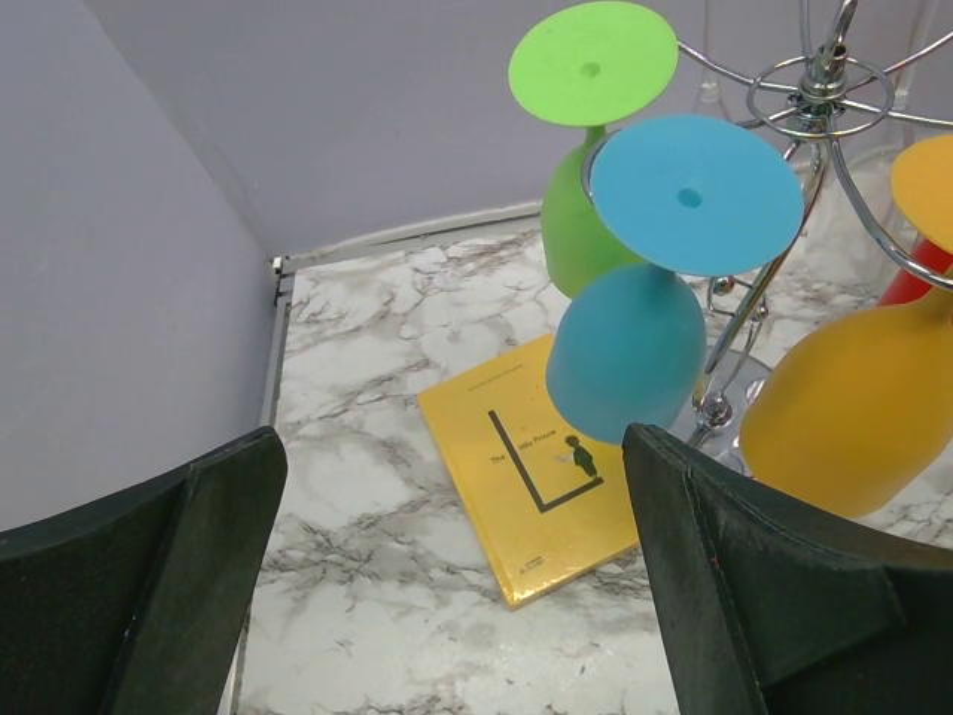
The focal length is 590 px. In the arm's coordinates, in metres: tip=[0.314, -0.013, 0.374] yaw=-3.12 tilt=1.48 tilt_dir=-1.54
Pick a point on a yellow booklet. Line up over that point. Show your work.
Yellow booklet: pixel (544, 492)
Where the gripper would land: (547, 655)
Gap right in the image ≈ 0.008 m
Gap up in the image ≈ 0.124 m
Image right, in the arm's axes = (cos(yaw), sin(yaw)) = (cos(-3.12), sin(-3.12)) = (-1.000, -0.022)
Image up, in the arm's axes = (-sin(yaw), cos(yaw)) = (0.022, -1.000)
Move = gap right × image right + gap up × image up = 0.008 × (-1.000, -0.022) + 0.124 × (0.022, -1.000) = (-0.005, -0.124) m
Goal = tip + move = (0.314, -0.013) + (-0.005, -0.124) = (0.309, -0.137) m
Length of the move = √((-0.005)² + (-0.124)²) = 0.124 m
Lined up before the move (within 0.02 m)? 0.124 ≥ 0.02, so no
